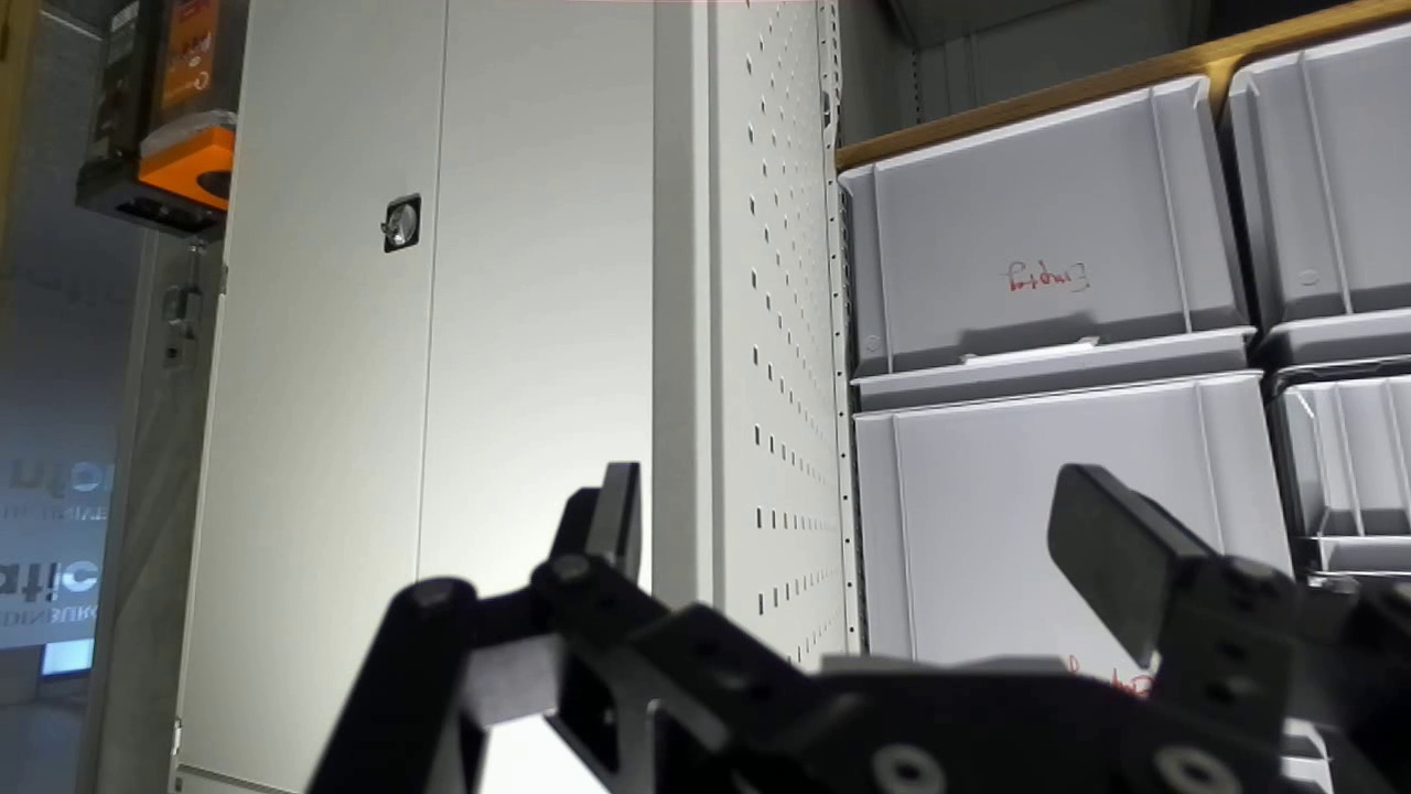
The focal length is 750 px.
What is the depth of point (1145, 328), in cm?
75.7
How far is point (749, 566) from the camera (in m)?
0.296
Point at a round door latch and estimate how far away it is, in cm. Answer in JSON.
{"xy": [404, 211], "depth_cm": 131.6}
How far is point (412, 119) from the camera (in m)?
1.342
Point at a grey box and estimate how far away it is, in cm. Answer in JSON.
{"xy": [1041, 238], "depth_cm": 81.9}
